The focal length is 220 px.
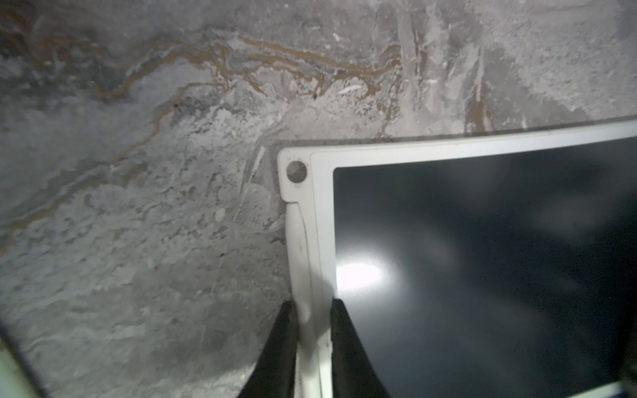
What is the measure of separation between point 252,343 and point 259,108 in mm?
82

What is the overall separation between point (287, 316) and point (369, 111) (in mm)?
78

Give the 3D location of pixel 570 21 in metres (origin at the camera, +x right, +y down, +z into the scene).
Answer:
(0.110, -0.069, 0.096)

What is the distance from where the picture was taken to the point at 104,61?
0.223ft

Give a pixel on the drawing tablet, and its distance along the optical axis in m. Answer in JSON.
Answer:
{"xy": [482, 240], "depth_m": 0.099}

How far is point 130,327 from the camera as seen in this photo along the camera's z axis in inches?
3.10

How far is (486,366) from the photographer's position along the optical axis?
0.11 m

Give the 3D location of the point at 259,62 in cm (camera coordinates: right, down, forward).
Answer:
(-1.8, -4.0, 7.4)

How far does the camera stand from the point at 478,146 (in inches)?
3.70

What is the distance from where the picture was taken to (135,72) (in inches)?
2.76

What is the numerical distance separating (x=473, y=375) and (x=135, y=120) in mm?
171

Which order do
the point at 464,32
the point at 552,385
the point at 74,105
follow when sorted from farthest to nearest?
the point at 552,385 → the point at 464,32 → the point at 74,105

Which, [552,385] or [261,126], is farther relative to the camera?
[552,385]

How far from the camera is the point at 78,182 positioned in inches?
2.78

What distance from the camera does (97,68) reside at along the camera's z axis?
0.07 metres

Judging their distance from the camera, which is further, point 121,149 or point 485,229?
point 485,229

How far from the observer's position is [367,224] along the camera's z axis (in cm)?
8.8

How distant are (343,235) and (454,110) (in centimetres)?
6.7
